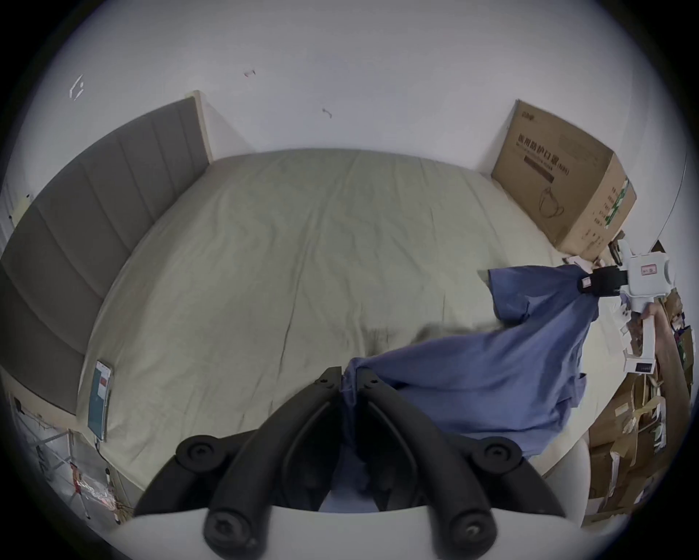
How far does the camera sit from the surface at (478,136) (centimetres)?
74.1

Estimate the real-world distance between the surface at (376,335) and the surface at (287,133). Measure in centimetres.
92.4

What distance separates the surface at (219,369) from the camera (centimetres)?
24.9

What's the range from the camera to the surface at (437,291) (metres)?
0.364

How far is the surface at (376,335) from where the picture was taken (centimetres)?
30.6

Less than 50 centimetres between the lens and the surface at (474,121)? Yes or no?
no

